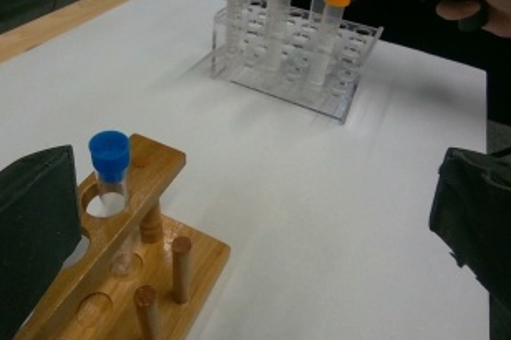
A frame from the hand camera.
> The blue cap at (110,143): how wide? Tell me briefly.
Around 0.6 inches, I'd say.
> Work out how long the blue cap at (110,143) is. Tell me briefly.
Roughly 0.8 inches.
> What's the range from the camera to the blue cap at (110,143)? Tell me briefly.
Approximately 5.8 inches.
